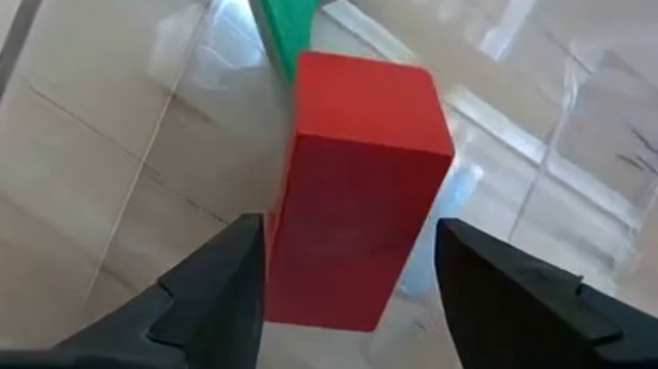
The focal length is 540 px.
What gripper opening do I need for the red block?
2.9 centimeters
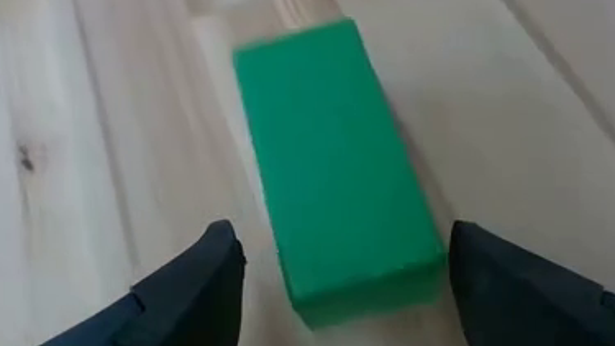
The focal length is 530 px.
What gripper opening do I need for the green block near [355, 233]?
2.8 centimeters
